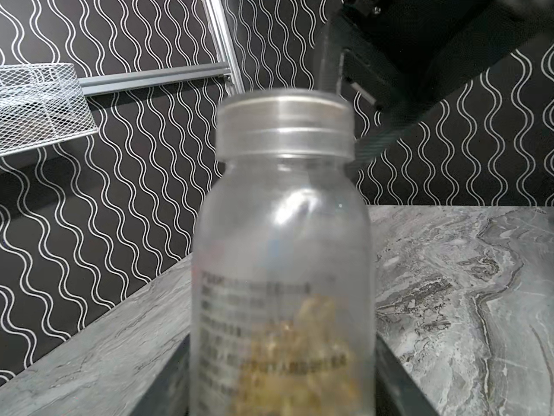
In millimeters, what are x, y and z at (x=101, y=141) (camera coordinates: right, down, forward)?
(-369, -134, 612)

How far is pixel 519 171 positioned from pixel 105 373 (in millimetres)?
749

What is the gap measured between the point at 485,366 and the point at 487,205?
39.9 cm

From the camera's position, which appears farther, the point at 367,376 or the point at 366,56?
the point at 366,56

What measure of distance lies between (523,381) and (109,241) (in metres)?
0.68

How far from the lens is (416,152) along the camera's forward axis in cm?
61.5

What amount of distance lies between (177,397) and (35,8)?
0.73 m

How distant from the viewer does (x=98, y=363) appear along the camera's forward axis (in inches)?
18.07

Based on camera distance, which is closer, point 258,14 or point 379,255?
point 379,255

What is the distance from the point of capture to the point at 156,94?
69.6 cm

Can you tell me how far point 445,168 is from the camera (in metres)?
0.59

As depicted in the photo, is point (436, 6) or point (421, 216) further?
point (421, 216)

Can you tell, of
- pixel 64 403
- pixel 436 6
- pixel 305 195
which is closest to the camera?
pixel 305 195

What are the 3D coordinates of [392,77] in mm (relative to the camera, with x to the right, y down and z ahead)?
(55, -59, 132)

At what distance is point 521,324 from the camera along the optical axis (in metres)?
0.31

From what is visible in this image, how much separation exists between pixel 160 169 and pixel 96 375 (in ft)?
1.34

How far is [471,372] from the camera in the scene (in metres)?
0.29

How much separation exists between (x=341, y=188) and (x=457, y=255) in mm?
454

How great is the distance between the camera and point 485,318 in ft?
1.09

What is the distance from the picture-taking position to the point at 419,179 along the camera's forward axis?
0.64m

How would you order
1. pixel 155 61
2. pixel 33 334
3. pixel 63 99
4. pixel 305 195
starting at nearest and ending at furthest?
1. pixel 305 195
2. pixel 63 99
3. pixel 33 334
4. pixel 155 61

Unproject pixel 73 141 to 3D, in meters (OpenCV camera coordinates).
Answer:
(-0.402, -0.125, 0.578)

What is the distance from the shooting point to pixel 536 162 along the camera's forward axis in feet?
1.64
